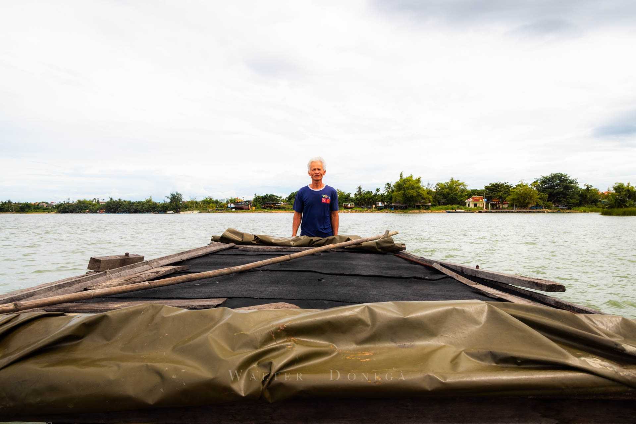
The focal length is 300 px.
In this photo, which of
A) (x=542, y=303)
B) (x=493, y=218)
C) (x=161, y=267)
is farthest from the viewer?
(x=493, y=218)

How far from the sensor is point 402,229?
24.1 metres

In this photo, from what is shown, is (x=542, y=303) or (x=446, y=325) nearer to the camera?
(x=446, y=325)

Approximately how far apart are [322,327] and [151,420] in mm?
670

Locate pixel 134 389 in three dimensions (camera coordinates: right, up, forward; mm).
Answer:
(-594, -574, 959)

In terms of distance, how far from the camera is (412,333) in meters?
1.20

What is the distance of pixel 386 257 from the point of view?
4418 mm

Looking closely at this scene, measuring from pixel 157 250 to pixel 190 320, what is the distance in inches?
492

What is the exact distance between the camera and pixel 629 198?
54.8m

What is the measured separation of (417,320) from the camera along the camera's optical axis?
122 cm

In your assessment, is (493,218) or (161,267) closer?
(161,267)

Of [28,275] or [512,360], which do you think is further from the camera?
[28,275]

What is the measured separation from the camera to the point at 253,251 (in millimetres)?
4488

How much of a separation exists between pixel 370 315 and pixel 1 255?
49.4 feet

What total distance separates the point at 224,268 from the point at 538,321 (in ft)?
8.01

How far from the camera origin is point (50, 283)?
2.46 meters

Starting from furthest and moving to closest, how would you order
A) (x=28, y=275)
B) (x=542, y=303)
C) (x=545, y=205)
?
(x=545, y=205), (x=28, y=275), (x=542, y=303)

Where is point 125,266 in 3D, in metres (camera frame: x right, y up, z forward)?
(-1.94, -0.55, 2.98)

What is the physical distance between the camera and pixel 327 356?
1.08 meters

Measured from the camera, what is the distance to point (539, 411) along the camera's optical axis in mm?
1041

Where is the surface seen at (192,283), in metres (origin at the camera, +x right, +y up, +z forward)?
(-1.09, -0.62, 2.58)

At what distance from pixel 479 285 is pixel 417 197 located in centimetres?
7954

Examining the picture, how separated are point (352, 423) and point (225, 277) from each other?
6.63 feet
